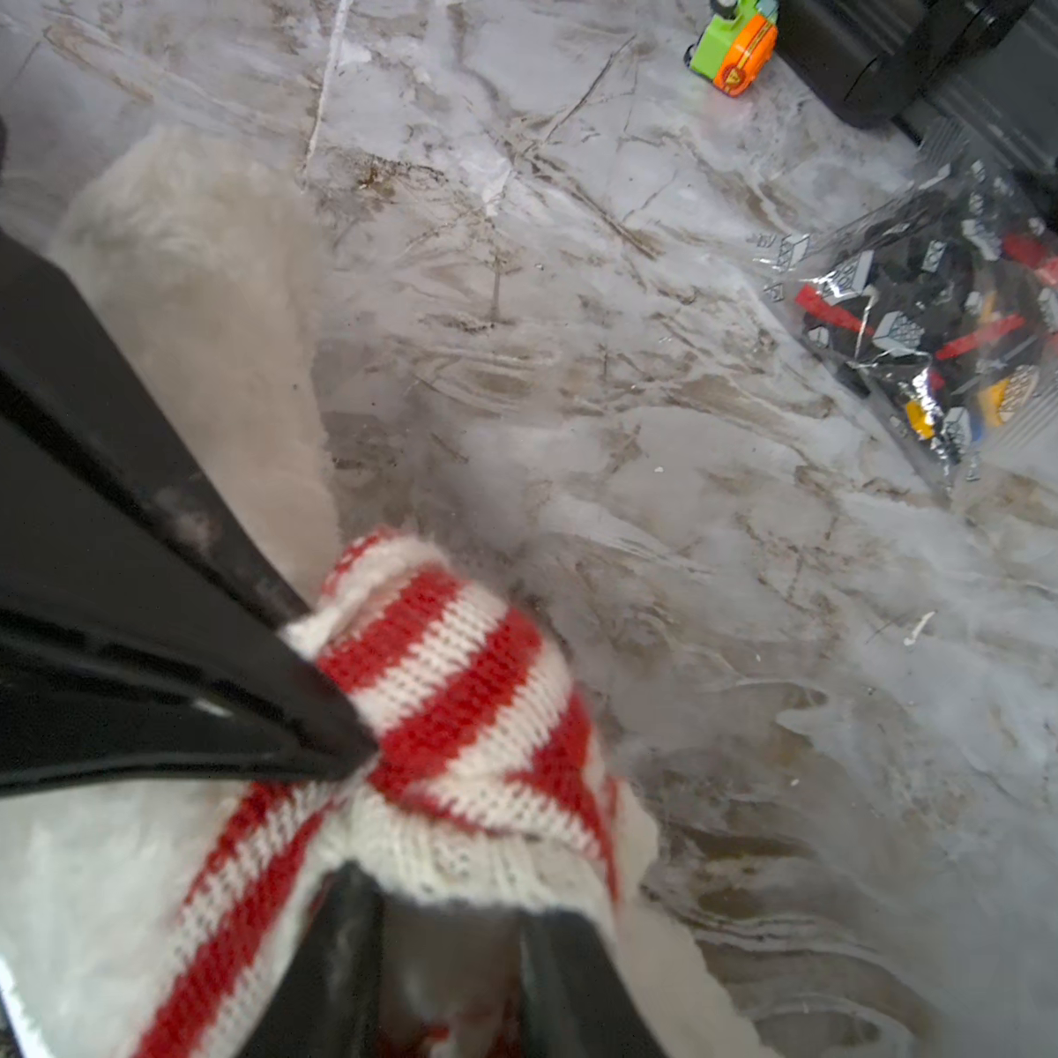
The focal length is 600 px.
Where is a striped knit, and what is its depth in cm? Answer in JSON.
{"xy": [477, 817], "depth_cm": 7.9}
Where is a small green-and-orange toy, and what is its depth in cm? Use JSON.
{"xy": [730, 53], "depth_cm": 29.1}
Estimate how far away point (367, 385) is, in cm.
24.9
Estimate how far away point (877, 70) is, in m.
0.280
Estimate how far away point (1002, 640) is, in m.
0.225
